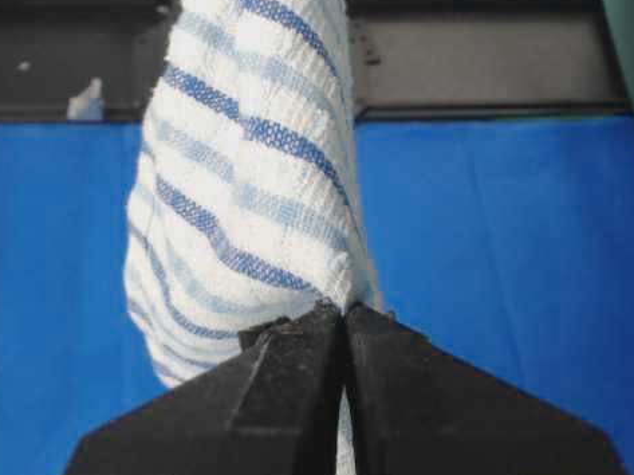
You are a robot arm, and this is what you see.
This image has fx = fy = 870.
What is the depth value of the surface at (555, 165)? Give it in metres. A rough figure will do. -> Around 0.73 m.
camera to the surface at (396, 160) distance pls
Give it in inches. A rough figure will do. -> 28 in.
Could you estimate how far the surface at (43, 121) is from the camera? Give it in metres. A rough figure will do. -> Somewhere near 0.72 m.
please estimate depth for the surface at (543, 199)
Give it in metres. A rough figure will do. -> Approximately 0.71 m.
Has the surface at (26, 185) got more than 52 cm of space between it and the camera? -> yes
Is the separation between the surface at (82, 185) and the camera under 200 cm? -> yes
